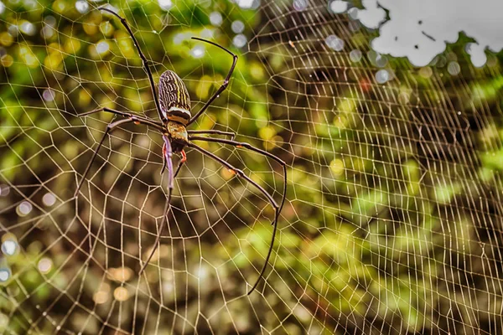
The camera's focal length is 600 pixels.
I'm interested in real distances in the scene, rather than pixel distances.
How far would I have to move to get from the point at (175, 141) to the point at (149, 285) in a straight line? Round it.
approx. 15 cm
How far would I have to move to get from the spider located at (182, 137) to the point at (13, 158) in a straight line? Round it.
approx. 13 cm
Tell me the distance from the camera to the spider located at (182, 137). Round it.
approx. 28 cm
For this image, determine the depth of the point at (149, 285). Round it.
approx. 40 cm
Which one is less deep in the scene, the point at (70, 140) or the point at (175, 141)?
the point at (175, 141)
